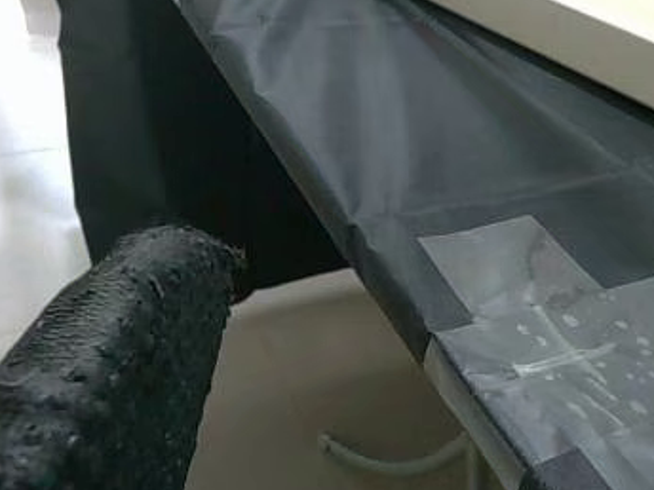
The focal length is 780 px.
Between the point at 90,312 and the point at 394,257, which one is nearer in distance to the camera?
the point at 90,312

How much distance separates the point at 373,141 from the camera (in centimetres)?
37.1

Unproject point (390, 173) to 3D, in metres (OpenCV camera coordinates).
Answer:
(0.029, -0.032, 0.347)

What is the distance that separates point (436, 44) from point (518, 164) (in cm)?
14.7

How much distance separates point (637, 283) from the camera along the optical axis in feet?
0.952

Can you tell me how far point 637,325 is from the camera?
0.271 m

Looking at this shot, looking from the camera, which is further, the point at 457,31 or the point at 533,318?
the point at 457,31

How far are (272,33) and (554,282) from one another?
26.3cm

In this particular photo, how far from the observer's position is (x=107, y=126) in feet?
2.788

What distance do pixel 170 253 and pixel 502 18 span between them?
0.446 m

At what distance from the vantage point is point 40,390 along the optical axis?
0.221 feet

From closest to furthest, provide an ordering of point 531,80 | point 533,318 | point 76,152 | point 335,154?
point 533,318
point 335,154
point 531,80
point 76,152

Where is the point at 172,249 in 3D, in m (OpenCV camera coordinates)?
(-0.017, 0.000, 0.091)

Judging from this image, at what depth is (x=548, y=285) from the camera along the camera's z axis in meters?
0.288

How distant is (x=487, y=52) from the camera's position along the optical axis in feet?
1.550

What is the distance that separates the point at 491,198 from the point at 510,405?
119 millimetres

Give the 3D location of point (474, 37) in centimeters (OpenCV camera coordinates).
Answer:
(9.7, -13.6, 49.2)

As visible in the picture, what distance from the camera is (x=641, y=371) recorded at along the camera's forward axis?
0.253 metres

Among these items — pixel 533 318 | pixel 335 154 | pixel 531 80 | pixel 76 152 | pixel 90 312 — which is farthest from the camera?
pixel 76 152

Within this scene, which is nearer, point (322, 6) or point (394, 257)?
point (394, 257)

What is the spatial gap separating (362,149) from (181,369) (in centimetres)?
28.5

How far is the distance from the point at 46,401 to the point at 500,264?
24.7cm

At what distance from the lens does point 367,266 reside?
30.5 centimetres
